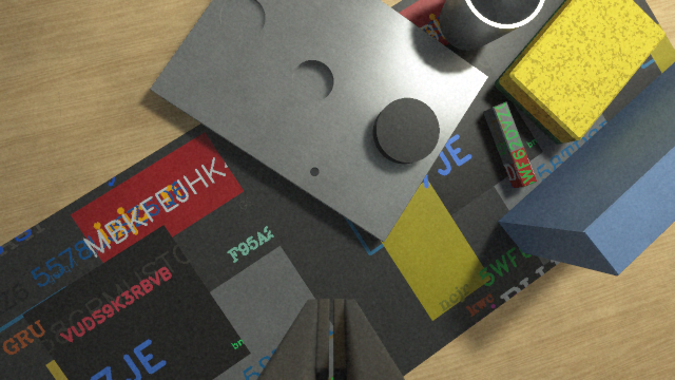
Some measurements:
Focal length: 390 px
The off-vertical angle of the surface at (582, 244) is 0°.
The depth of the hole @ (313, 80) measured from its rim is 8 mm.
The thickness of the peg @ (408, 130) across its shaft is 45 mm.
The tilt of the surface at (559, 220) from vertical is 0°.
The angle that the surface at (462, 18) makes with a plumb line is 6°.
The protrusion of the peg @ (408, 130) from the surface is 12 mm.
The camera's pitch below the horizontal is 84°.
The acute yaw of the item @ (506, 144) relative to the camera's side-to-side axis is 68°.
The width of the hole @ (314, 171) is 6 mm.
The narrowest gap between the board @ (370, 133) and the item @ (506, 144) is 14 mm.
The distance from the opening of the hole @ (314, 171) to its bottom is 7 mm.
